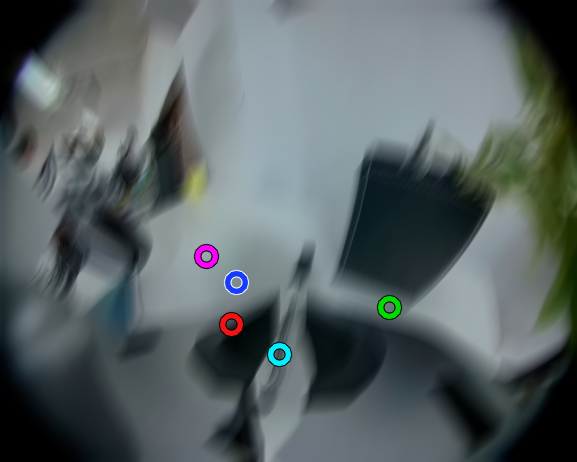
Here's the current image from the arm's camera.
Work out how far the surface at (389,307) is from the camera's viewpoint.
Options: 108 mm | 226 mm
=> 108 mm
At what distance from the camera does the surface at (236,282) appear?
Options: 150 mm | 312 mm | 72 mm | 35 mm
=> 150 mm
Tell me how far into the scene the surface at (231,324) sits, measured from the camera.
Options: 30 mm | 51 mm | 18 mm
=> 51 mm
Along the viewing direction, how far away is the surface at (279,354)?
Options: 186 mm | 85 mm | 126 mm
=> 85 mm
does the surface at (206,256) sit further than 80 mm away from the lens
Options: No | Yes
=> Yes
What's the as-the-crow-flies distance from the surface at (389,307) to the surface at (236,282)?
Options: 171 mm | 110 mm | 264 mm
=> 171 mm
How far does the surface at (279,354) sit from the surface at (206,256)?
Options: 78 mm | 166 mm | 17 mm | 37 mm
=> 166 mm
